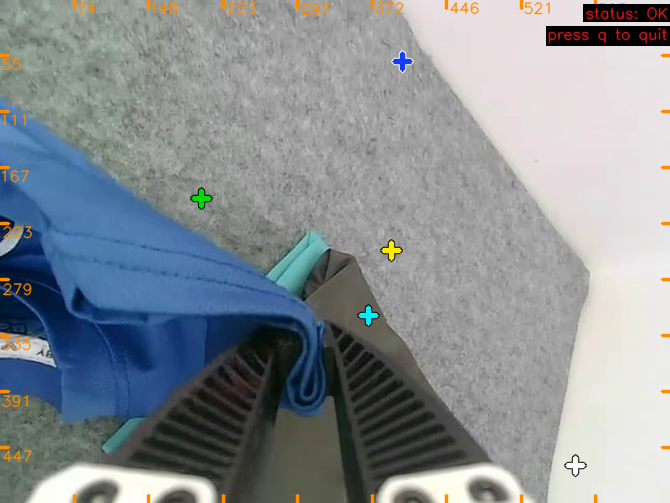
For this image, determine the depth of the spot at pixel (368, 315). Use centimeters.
Roughly 31.0 centimetres from the viewpoint.
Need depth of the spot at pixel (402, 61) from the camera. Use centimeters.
I'd say 41.4 centimetres.
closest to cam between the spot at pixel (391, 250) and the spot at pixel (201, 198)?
The spot at pixel (201, 198) is nearer.
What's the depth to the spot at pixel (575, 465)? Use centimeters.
Approximately 47.9 centimetres.
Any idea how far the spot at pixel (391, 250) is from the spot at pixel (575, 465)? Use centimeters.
Looks like 31.3 centimetres.
